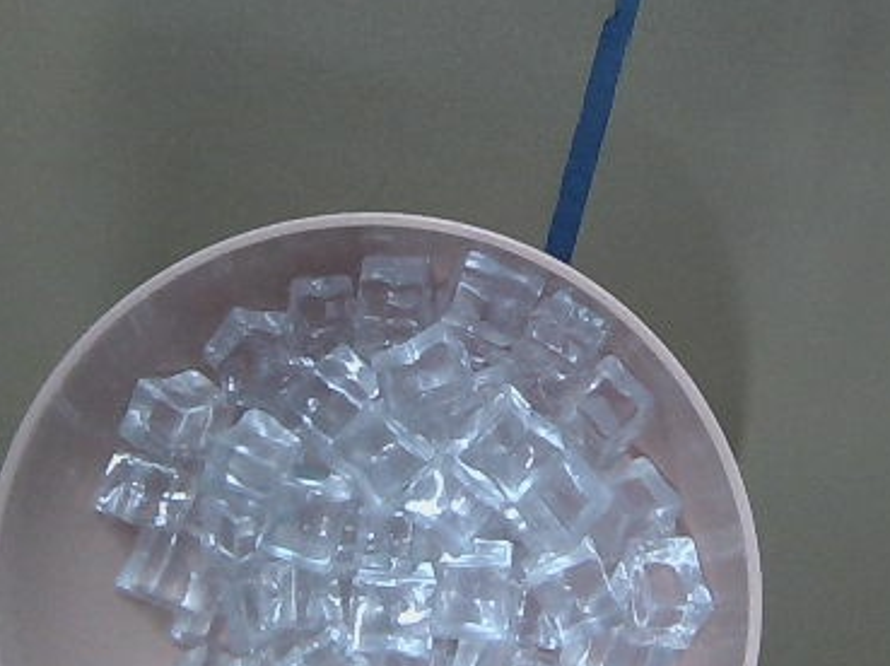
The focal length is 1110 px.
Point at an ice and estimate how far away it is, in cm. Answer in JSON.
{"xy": [143, 491], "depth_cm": 33.5}
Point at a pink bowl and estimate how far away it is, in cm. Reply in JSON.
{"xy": [80, 657], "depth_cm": 32.2}
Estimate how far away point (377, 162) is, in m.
0.38
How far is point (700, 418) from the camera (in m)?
0.28
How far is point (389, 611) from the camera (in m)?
0.33
